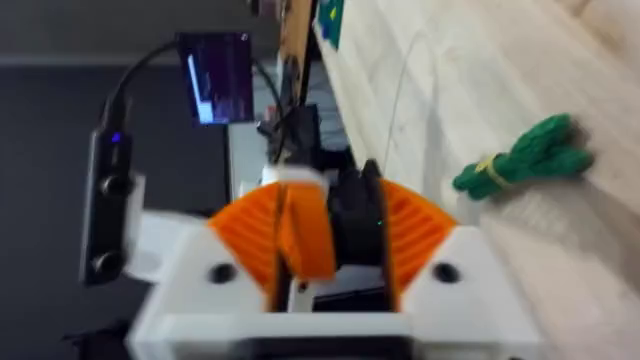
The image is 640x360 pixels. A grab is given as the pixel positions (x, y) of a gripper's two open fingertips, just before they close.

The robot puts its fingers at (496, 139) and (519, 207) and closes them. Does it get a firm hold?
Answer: Yes

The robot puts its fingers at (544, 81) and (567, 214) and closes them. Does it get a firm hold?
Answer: Yes

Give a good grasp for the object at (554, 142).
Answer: [[508, 135], [528, 198]]

